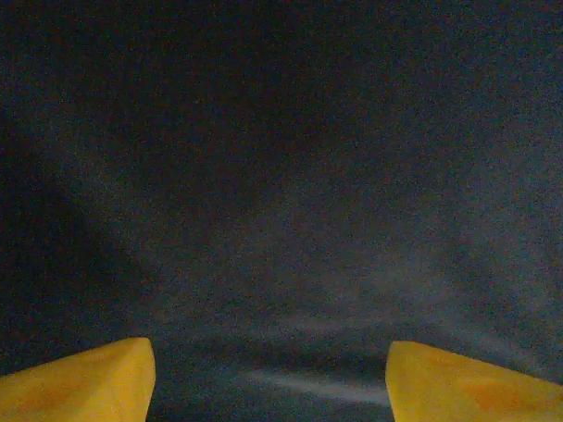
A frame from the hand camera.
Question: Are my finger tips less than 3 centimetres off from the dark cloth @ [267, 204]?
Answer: no

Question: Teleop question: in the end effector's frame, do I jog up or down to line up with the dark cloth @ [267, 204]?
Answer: up

